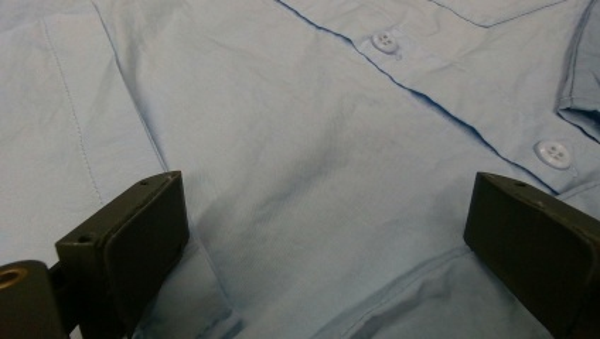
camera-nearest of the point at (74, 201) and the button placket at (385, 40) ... point at (74, 201)
